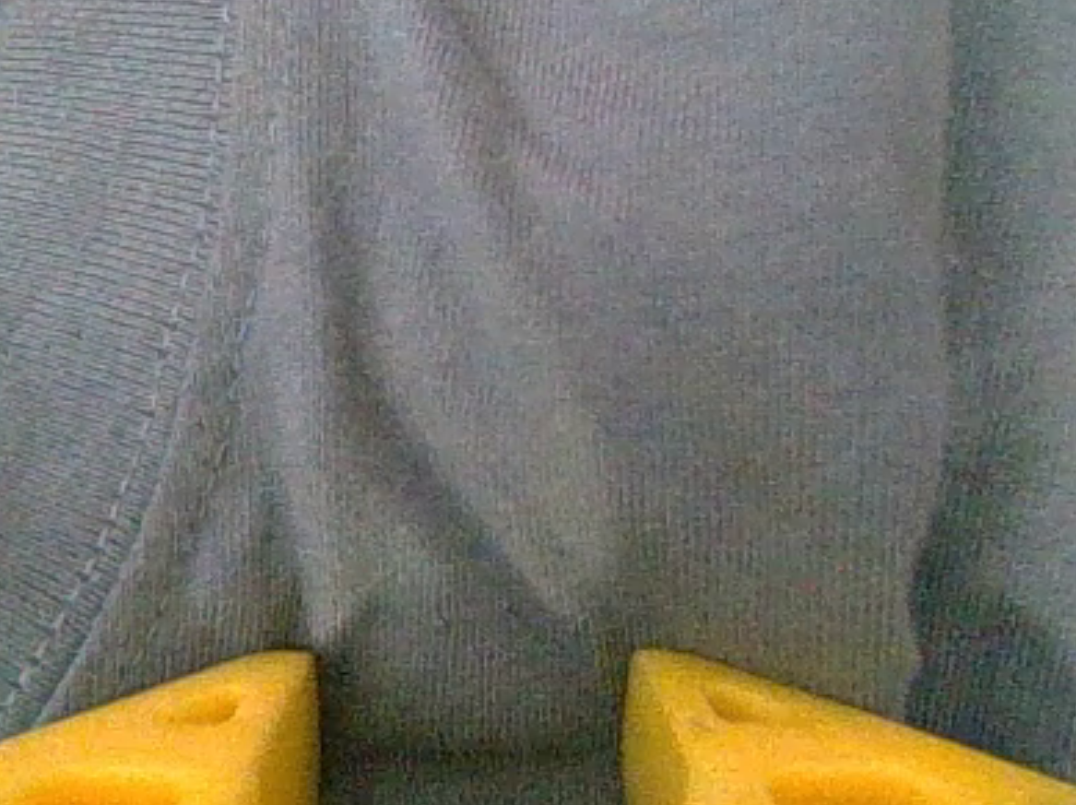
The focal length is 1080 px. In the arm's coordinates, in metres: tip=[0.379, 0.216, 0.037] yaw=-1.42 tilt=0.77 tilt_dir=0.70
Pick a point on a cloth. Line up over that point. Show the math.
Cloth: at (471, 258)
Going straight down, the gripper lands at: (477, 704)
Gap right in the image ≈ 0.002 m
Gap up in the image ≈ 0.038 m
Image right, in the arm's axes = (cos(yaw), sin(yaw)) = (cos(-1.42), sin(-1.42)) = (0.150, -0.989)
Image up, in the arm's axes = (-sin(yaw), cos(yaw)) = (0.989, 0.150)
Move = gap right × image right + gap up × image up = 0.002 × (0.150, -0.989) + 0.038 × (0.989, 0.150) = (0.038, 0.004) m
New position = tip + move = (0.379, 0.216) + (0.038, 0.004) = (0.417, 0.220) m
Length of the move = √(0.038² + 0.004²) = 0.038 m
Lined up before moving (within 0.02 m)? 0.038 ≥ 0.02, so no
